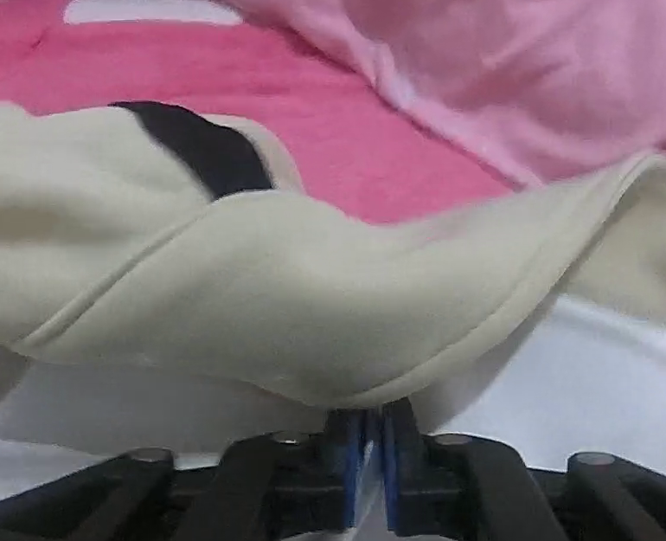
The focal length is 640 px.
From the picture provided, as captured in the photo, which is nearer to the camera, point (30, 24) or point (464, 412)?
point (464, 412)

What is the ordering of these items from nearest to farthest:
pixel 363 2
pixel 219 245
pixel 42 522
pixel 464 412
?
pixel 42 522
pixel 219 245
pixel 464 412
pixel 363 2

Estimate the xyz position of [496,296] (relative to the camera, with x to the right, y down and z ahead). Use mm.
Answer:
(29, 5, 112)

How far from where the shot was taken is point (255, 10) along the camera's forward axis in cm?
27.8

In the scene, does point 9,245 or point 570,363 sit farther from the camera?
point 570,363

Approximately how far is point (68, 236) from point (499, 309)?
0.078 m

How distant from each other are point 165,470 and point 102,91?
0.596ft

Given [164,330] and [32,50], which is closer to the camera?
[164,330]

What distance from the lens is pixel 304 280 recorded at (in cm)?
10.5

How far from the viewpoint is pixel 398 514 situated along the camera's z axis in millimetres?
91

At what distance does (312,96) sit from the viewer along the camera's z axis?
0.773 feet

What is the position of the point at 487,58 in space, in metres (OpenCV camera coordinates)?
(0.055, -0.076, 0.217)

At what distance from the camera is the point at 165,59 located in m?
0.247

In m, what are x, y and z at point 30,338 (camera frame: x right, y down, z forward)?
(-0.054, 0.012, 0.107)

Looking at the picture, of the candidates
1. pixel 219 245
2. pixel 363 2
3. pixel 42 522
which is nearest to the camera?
pixel 42 522

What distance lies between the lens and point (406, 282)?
0.352 ft

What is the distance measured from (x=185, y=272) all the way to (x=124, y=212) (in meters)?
0.018

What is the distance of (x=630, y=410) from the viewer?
129 mm

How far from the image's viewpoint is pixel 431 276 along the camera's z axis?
4.29 inches

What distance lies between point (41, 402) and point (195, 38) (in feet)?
0.604

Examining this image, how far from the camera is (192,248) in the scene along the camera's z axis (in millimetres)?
103

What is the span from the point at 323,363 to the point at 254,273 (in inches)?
0.77
